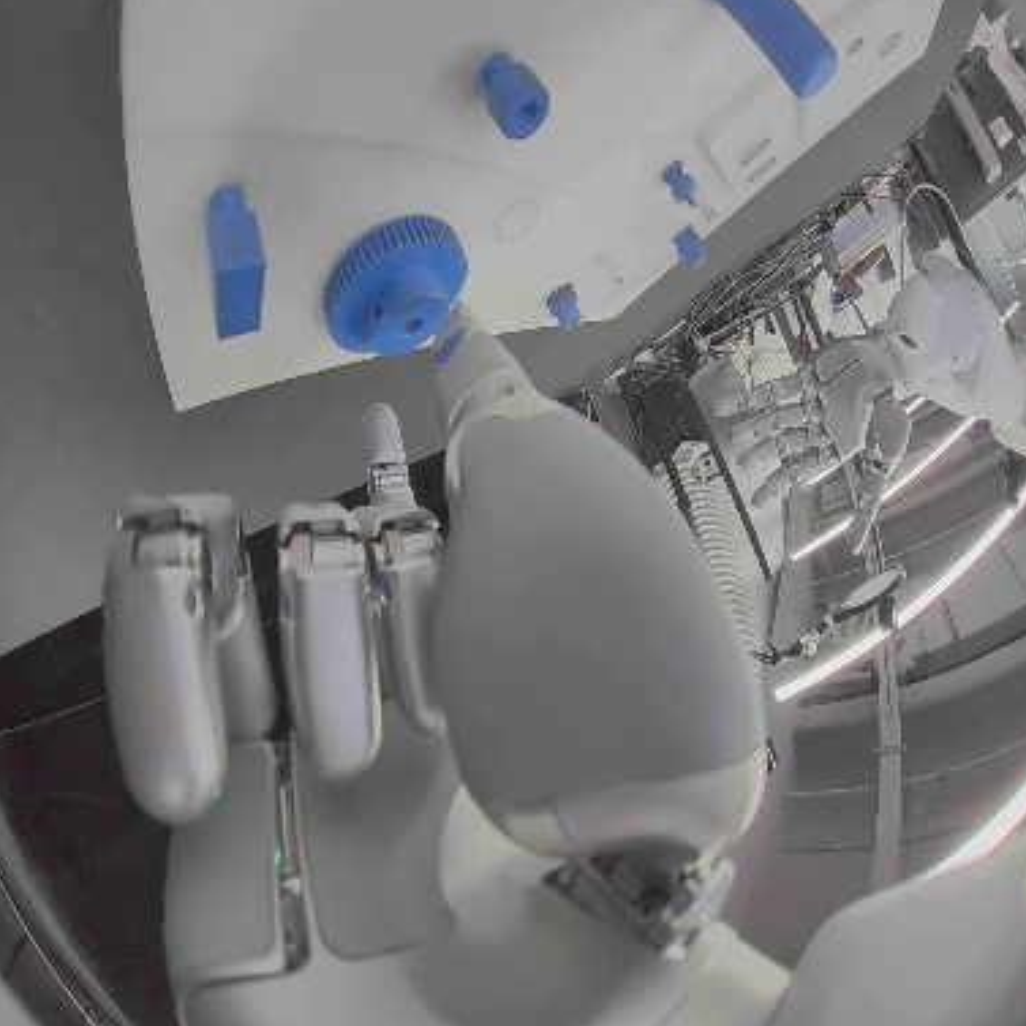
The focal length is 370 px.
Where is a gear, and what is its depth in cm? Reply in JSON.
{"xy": [395, 278], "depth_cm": 12.5}
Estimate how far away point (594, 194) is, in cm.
15.8
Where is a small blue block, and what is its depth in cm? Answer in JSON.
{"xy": [238, 262], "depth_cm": 6.7}
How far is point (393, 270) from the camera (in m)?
0.122
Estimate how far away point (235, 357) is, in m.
0.130
